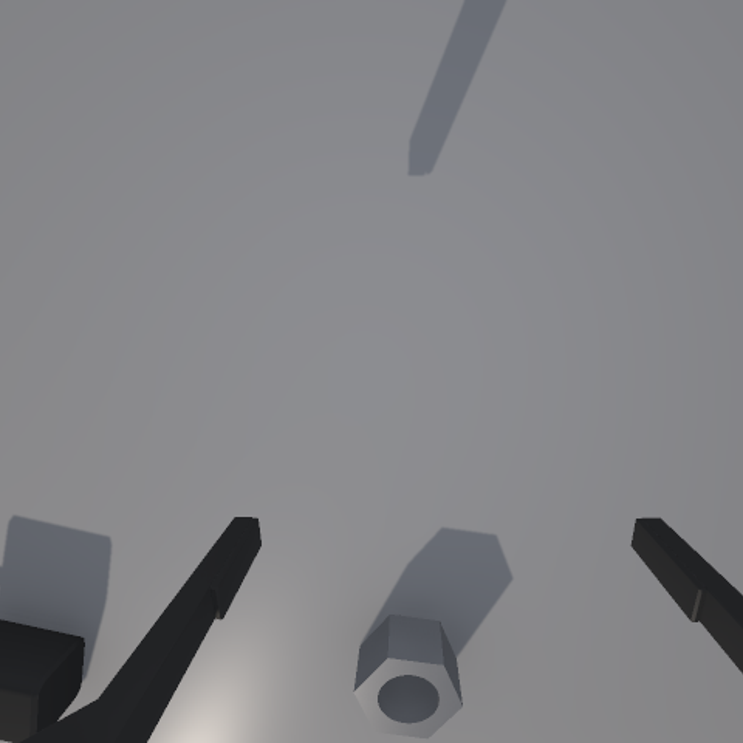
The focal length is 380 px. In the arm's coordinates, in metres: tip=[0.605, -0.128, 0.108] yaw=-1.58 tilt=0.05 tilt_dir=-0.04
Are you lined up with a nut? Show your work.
Nut: at (407, 694)
Going straight down, the gripper lands at: (433, 457)
Offset right in the image ~ -0.011 m
Offset up in the image ~ -0.108 m
Image right, in the arm's axes = (cos(yaw), sin(yaw)) = (cos(-1.58), sin(-1.58)) = (-0.009, -1.000)
Image up, in the arm's axes = (-sin(yaw), cos(yaw)) = (1.000, -0.009)
Move = offset right * image right + offset up * image up = -0.011 * (-0.009, -1.000) + (-0.108) * (1.000, -0.009) = (-0.108, 0.012) m
Goal = tip + move = (0.605, -0.128) + (-0.108, 0.012) = (0.497, -0.116) m
Length of the move = sqrt((-0.108)**2 + 0.012**2) = 0.109 m
Lined up (within 0.02 m)? 0.109 >= 0.02, so no
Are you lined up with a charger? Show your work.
Charger: at (3, 680)
Going straight down, the gripper lands at: (433, 457)
Offset right in the image ~ -0.170 m
Offset up in the image ~ -0.083 m
Image right, in the arm's axes = (cos(yaw), sin(yaw)) = (cos(-1.58), sin(-1.58)) = (-0.009, -1.000)
Image up, in the arm's axes = (-sin(yaw), cos(yaw)) = (1.000, -0.009)
Move = offset right * image right + offset up * image up = -0.170 * (-0.009, -1.000) + (-0.083) * (1.000, -0.009) = (-0.081, 0.171) m
Goal = tip + move = (0.605, -0.128) + (-0.081, 0.171) = (0.524, 0.043) m
Length of the move = sqrt((-0.081)**2 + 0.171**2) = 0.189 m
Lined up (within 0.02 m)? 0.189 >= 0.02, so no
